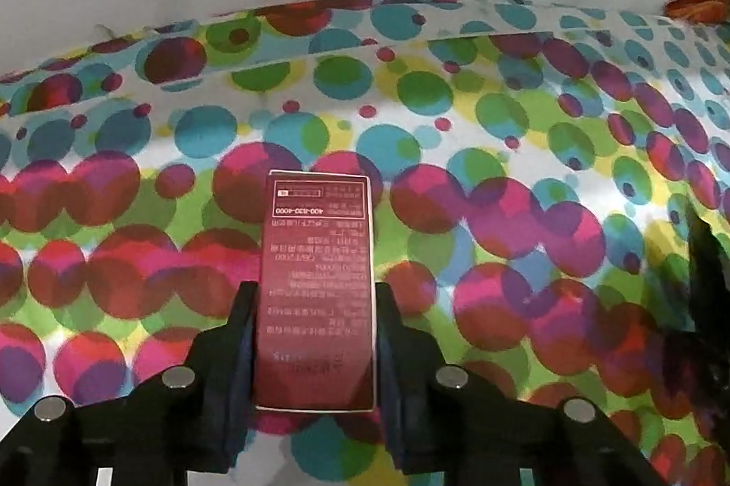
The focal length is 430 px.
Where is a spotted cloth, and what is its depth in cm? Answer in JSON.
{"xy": [37, 257], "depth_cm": 13.3}
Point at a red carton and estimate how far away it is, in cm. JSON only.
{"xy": [318, 292], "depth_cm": 9.5}
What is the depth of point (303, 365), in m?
0.09
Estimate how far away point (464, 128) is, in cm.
16.4
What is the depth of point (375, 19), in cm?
19.1
